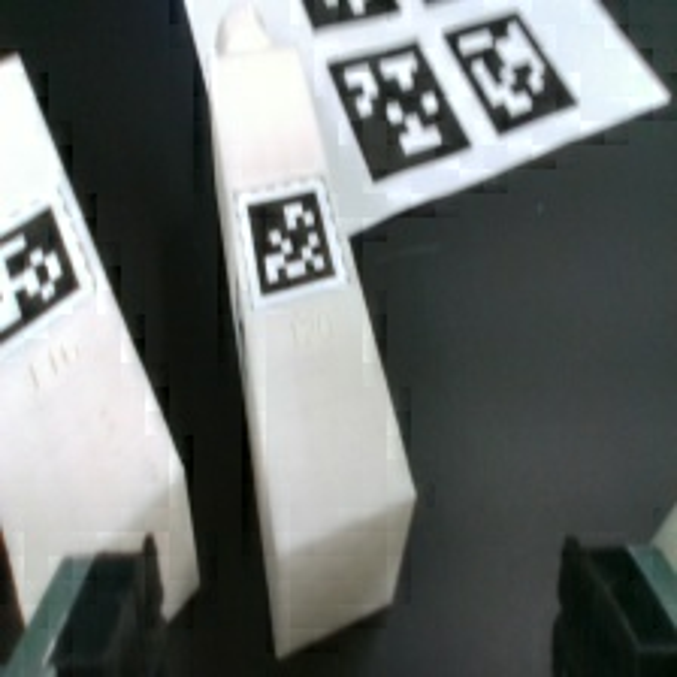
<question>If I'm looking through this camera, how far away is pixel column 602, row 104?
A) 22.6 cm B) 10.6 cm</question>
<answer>A)</answer>
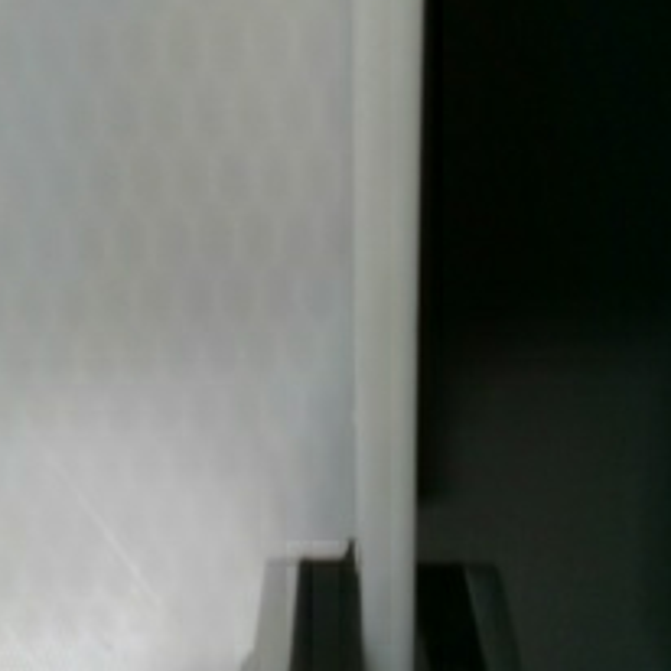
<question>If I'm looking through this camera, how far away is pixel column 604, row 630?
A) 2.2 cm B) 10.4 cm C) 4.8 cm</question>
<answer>B)</answer>
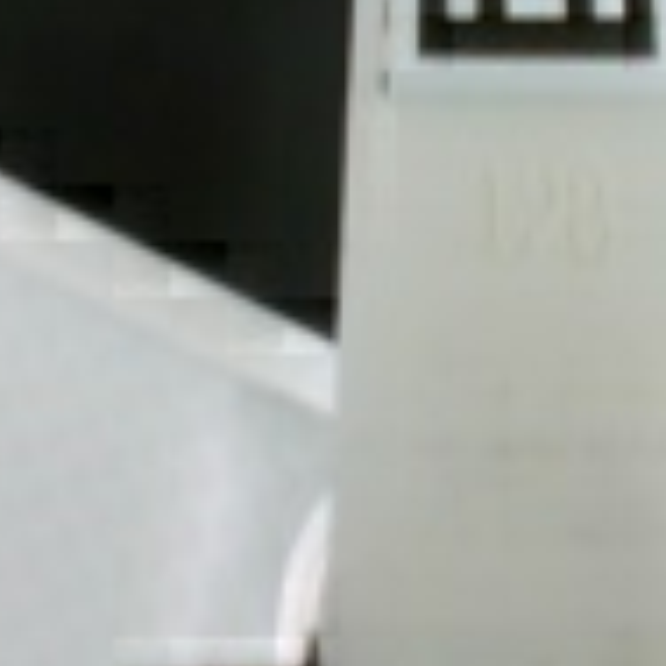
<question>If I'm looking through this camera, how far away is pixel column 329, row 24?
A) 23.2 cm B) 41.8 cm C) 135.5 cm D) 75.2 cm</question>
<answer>A)</answer>
